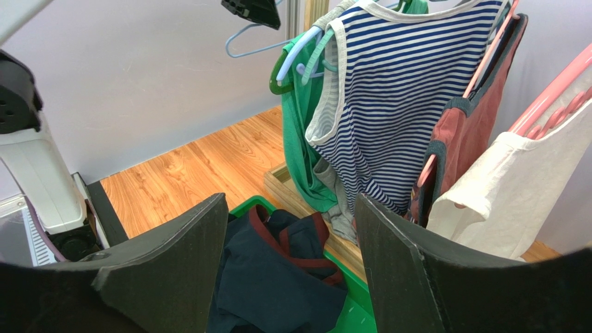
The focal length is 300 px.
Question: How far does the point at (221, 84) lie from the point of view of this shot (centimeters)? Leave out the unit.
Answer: 92.9

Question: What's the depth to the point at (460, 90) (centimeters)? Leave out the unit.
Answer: 47.8

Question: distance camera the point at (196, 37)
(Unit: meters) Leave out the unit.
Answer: 0.804

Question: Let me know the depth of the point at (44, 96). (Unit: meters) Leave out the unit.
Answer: 0.657

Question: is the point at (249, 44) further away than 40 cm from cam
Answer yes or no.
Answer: yes

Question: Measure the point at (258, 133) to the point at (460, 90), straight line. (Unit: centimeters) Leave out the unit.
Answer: 59.6

